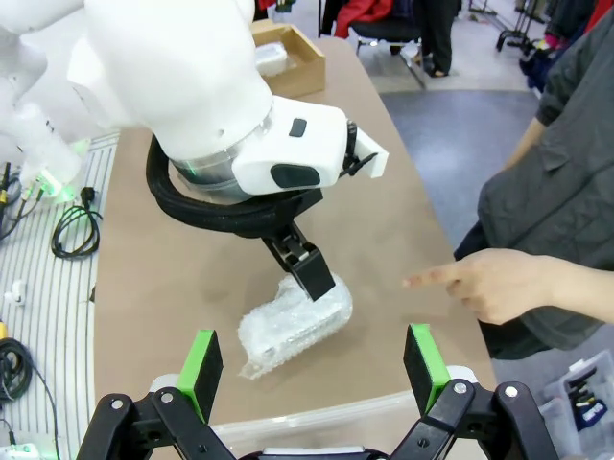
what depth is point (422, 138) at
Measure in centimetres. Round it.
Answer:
Close to 195 centimetres.
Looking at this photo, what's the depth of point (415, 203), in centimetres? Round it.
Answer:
Its depth is about 58 centimetres.
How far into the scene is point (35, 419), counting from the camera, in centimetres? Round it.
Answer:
Estimated at 50 centimetres.
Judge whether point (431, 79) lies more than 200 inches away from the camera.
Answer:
no
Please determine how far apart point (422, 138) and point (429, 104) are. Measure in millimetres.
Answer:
Looks like 349 millimetres.
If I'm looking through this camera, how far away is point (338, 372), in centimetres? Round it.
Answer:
Estimated at 45 centimetres.
